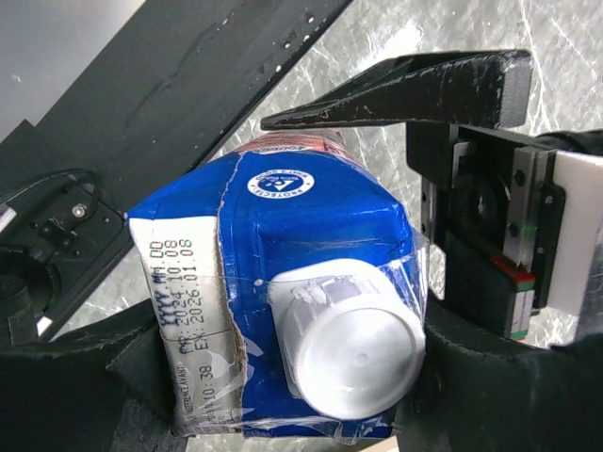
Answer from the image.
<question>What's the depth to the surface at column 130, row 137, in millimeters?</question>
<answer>324 mm</answer>
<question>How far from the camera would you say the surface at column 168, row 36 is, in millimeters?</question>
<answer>313 mm</answer>
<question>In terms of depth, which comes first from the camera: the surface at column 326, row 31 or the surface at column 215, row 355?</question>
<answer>the surface at column 215, row 355</answer>
